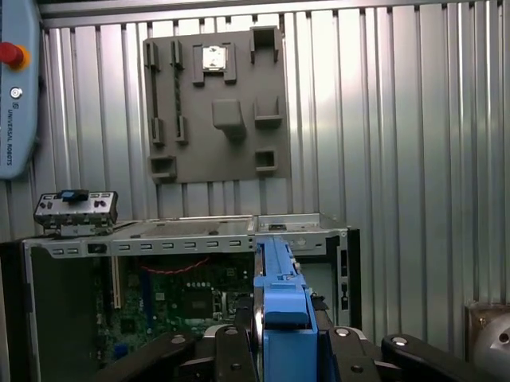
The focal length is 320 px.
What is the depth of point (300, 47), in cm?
46.6
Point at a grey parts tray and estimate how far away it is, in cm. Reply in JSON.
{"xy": [217, 103], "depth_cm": 32.9}
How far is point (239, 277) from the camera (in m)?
0.463
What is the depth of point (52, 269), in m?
0.362
